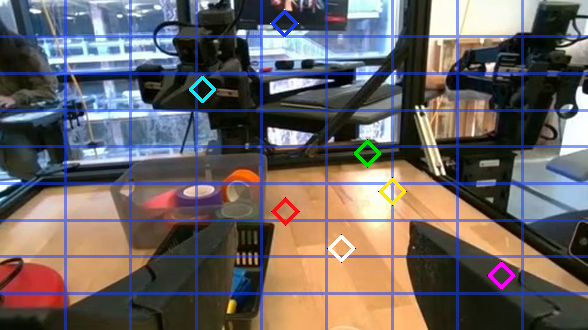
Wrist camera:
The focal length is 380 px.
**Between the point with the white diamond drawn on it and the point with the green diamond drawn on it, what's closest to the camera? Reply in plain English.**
The point with the white diamond drawn on it sits closer.

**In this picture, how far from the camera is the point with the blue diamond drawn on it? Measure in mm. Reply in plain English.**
It's roughly 1298 millimeters from the lens.

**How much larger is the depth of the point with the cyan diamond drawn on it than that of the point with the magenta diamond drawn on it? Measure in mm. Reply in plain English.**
486 millimeters more distance.

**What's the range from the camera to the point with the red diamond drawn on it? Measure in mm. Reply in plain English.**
That's 584 millimeters.

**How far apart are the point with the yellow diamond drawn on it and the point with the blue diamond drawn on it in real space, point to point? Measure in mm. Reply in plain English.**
Estimated: 856 millimeters.

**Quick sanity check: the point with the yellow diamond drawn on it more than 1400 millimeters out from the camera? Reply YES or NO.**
NO

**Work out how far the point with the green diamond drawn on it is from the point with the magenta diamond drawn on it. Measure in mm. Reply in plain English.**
About 738 millimeters apart.

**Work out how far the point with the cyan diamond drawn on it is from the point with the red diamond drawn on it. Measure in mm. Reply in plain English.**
It comes to 219 millimeters.

